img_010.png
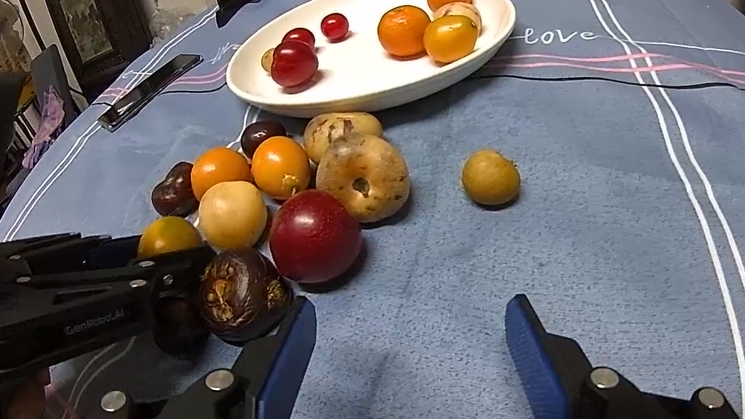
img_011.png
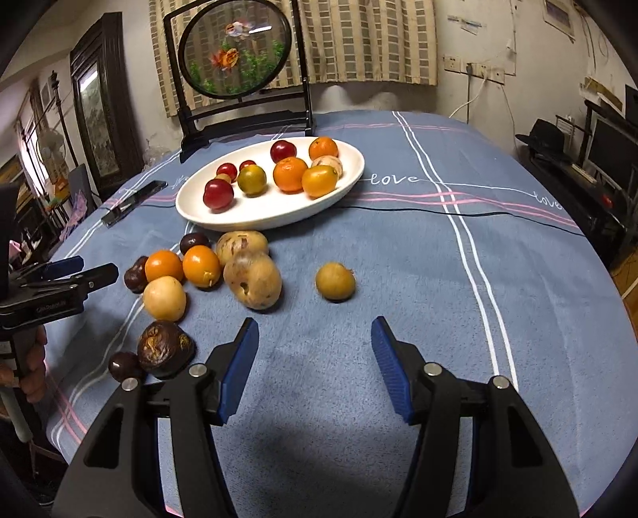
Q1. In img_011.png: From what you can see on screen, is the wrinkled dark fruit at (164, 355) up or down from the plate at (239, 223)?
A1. down

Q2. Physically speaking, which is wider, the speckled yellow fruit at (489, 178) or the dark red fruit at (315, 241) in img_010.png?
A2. the dark red fruit

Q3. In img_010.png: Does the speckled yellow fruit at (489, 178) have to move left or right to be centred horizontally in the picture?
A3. left

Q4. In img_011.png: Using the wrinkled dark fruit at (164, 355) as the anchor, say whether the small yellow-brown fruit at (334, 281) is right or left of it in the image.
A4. right

